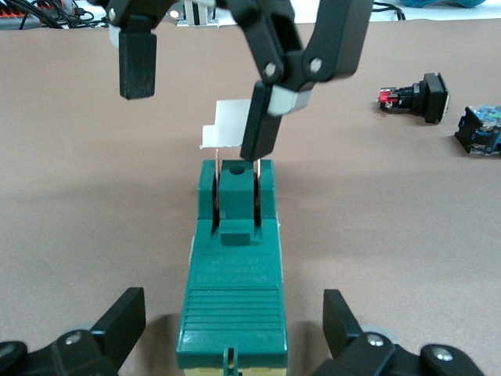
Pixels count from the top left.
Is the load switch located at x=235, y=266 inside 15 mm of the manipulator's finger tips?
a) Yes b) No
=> b)
